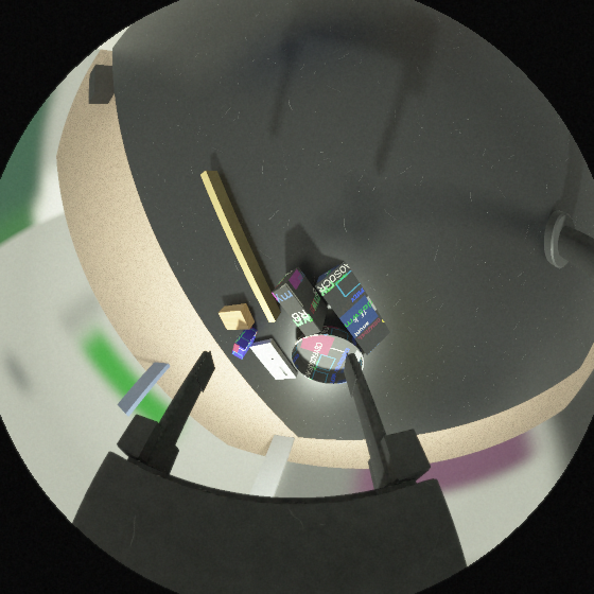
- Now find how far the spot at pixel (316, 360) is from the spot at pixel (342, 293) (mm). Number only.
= 147
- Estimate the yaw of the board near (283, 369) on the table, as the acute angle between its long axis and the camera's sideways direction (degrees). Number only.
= 61
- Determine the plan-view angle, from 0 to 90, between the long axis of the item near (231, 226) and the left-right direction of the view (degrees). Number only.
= 68
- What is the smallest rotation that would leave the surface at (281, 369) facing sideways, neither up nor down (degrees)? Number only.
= 87
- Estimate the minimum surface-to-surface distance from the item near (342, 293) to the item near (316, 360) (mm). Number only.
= 6
